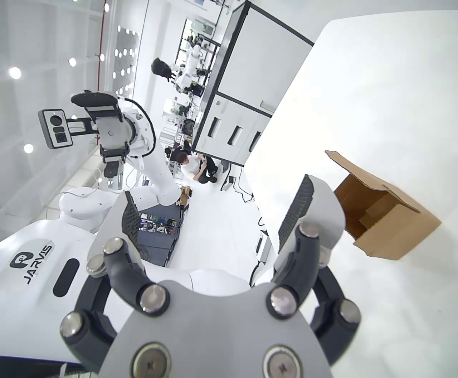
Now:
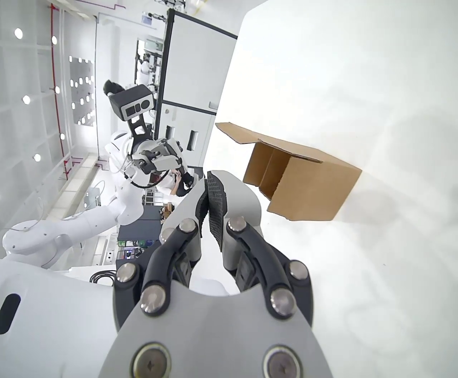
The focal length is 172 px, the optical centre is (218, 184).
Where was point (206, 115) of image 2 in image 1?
[256, 114]
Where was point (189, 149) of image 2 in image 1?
[229, 143]
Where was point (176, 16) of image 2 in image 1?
[250, 9]
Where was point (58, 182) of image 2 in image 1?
[89, 145]
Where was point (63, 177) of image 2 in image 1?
[94, 142]
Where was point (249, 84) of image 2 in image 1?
[320, 97]
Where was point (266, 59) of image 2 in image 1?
[347, 78]
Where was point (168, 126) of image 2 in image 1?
[215, 118]
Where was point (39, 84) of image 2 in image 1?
[86, 48]
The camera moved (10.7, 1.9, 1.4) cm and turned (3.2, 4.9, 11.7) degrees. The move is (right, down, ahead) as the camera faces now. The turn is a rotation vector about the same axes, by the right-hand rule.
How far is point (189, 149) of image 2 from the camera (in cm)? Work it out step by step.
Match in image 1: (229, 143)
Lens distortion: small
Corrected for the turn = (229, 143) rotated by (-3.2, -4.9, -11.7) degrees = (207, 153)
Parallax in x = 207 - 189 = 18 px
Pixels from centre = 207 - 218 = -11 px
Depth = (focal length · move right - pixels from centre · move ahead) / parallax = (172 · 10.7 - (-11) · 1.4) / 18 = (1840.4 - (-15.4)) / 18 = 1855.8 / 18 = 103.1 cm
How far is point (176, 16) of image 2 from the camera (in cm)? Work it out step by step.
Match in image 1: (250, 9)
Lens distortion: too large to triangulate
Depth by eye ≈ 66.8 cm
